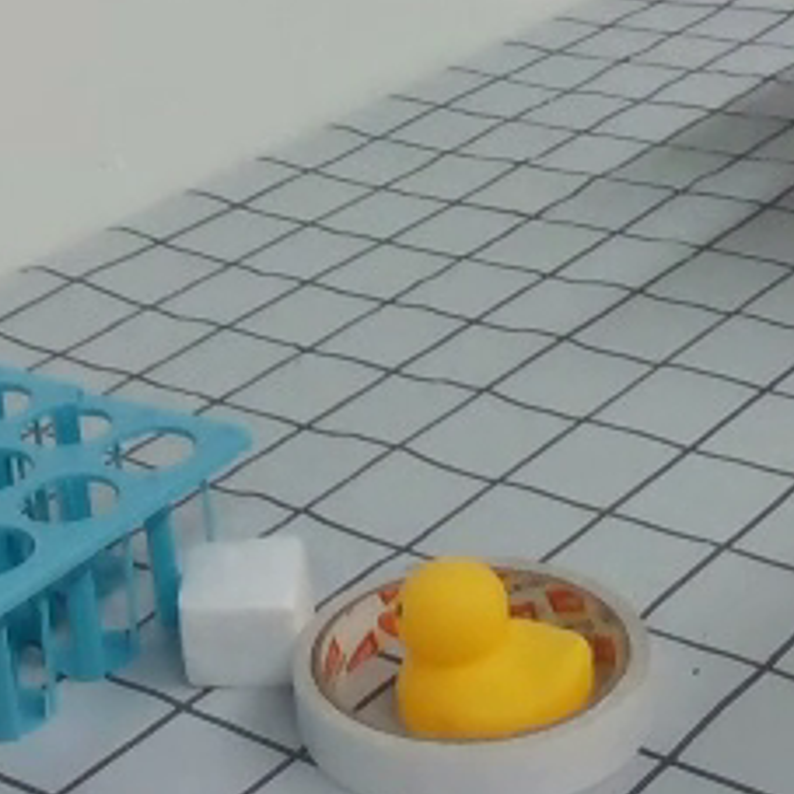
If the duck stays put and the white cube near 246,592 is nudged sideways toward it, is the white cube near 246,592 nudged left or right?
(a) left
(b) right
b
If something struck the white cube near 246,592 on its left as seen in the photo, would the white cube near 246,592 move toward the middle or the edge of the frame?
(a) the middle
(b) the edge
a
